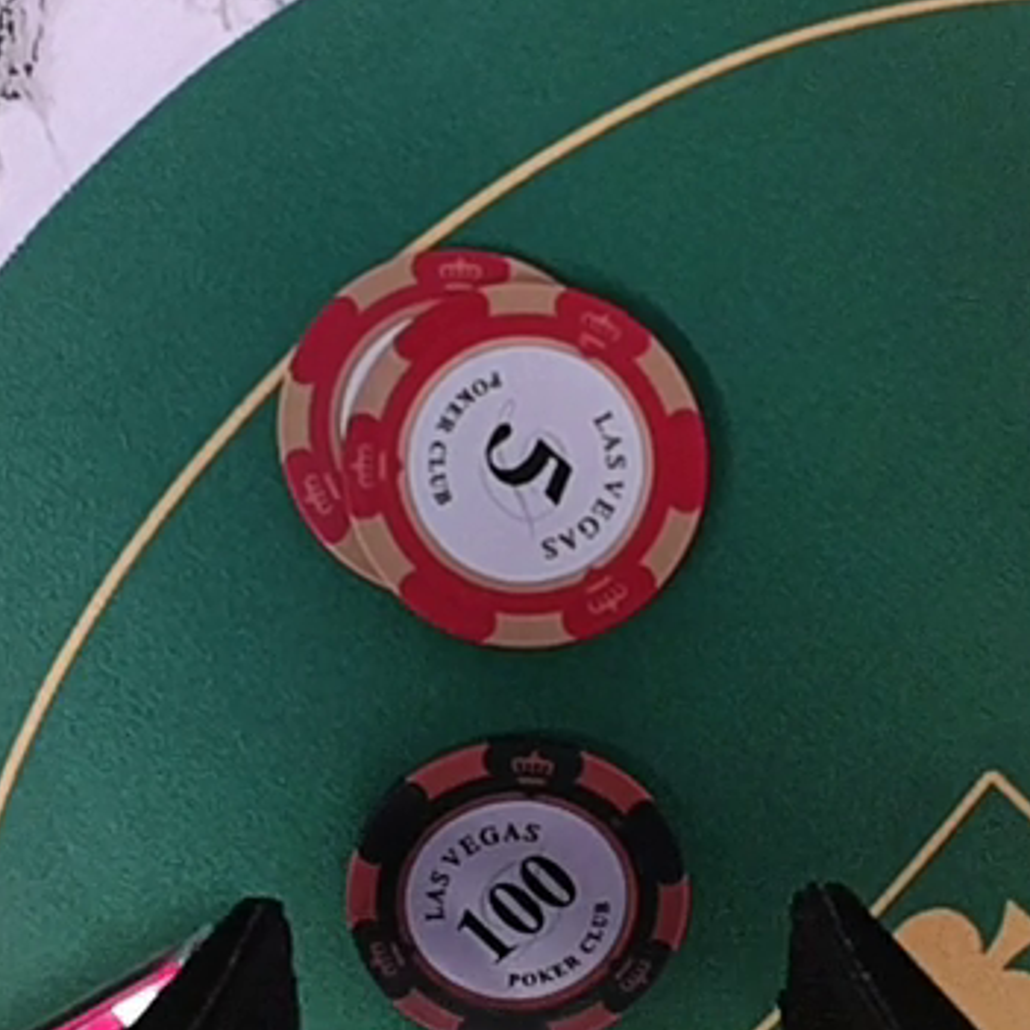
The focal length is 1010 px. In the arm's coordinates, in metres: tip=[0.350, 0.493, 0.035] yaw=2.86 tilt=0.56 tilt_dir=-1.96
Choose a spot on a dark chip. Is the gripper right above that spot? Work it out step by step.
Dark chip: pixel (515, 887)
Going straight down, the gripper lands at: (535, 900)
Gap right in the image ~ -0.003 m
Gap up in the image ~ 0.002 m
Image right, in the arm's axes = (cos(yaw), sin(yaw)) = (cos(2.86), sin(2.86)) = (-0.961, 0.278)
Image up, in the arm's axes = (-sin(yaw), cos(yaw)) = (-0.278, -0.961)
Move = gap right * image right + gap up * image up = -0.003 * (-0.961, 0.278) + 0.002 * (-0.278, -0.961) = (0.002, -0.003) m
Goal = tip + move = (0.350, 0.493) + (0.002, -0.003) = (0.352, 0.490) m
Length of the move = sqrt(0.002**2 + (-0.003)**2) = 0.004 m
Lined up (within 0.02 m)? 0.004 < 0.02, so yes
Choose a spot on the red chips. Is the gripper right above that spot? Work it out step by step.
Red chips: pixel (500, 470)
Going straight down, the gripper lands at: (535, 900)
Gap right in the image ~ -0.004 m
Gap up in the image ~ 0.050 m
Image right, in the arm's axes = (cos(yaw), sin(yaw)) = (cos(2.86), sin(2.86)) = (-0.961, 0.278)
Image up, in the arm's axes = (-sin(yaw), cos(yaw)) = (-0.278, -0.961)
Move = gap right * image right + gap up * image up = -0.004 * (-0.961, 0.278) + 0.050 * (-0.278, -0.961) = (-0.010, -0.049) m
Goal = tip + move = (0.350, 0.493) + (-0.010, -0.049) = (0.340, 0.444) m
Length of the move = sqrt((-0.010)**2 + (-0.049)**2) = 0.050 m
Lined up (within 0.02 m)? 0.050 >= 0.02, so no
